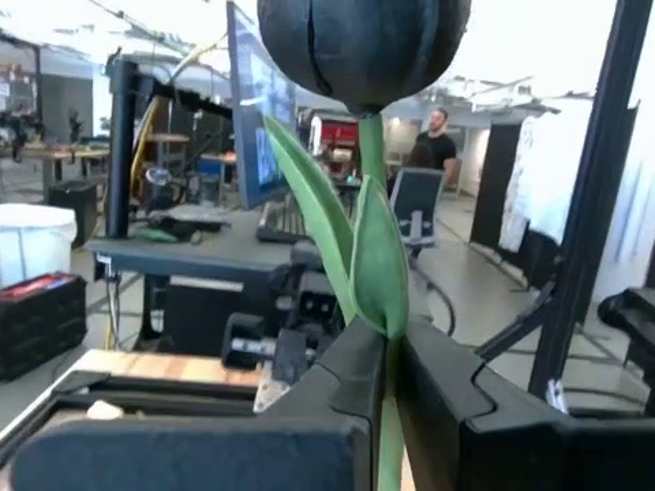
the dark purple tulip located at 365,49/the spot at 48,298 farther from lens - The spot at 48,298
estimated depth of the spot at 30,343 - 83.7 inches
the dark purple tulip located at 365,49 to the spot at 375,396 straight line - 2.5 inches
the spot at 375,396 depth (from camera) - 2.6 inches
